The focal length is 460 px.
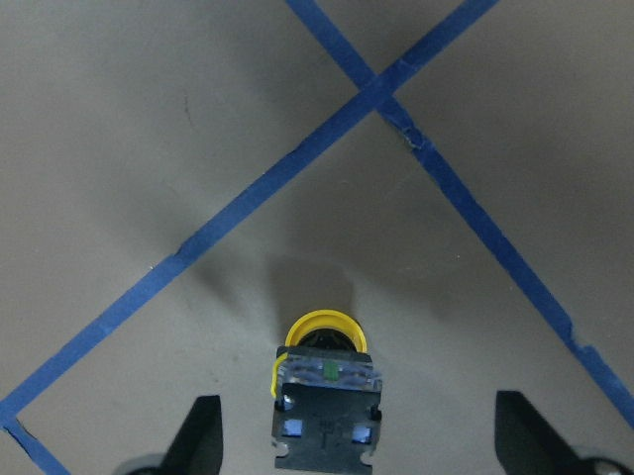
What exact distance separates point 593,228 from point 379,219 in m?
0.101

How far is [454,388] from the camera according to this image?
232mm

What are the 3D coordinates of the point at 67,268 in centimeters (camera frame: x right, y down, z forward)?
(-12.3, 1.5, 22.2)

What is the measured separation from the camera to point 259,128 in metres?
0.211

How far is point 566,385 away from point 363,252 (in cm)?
12.3

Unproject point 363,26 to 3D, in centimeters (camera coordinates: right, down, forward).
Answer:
(1.7, -9.3, 20.3)

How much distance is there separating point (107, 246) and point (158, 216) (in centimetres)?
2.9

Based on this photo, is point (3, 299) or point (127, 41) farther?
point (3, 299)

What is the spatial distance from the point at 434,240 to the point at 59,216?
0.177 meters

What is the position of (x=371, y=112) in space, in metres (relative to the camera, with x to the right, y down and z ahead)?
(0.021, -0.056, 0.210)

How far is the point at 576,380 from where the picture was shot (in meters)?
0.231

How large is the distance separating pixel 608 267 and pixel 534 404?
0.253ft

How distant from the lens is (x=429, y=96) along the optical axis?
0.684 feet

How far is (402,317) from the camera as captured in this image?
0.226 meters

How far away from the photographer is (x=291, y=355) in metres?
0.173

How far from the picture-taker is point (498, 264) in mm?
221

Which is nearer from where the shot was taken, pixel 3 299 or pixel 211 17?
pixel 211 17

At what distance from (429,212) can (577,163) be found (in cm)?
7.1

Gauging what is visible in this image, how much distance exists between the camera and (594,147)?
0.211 meters

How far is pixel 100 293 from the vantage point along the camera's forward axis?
22.4 cm
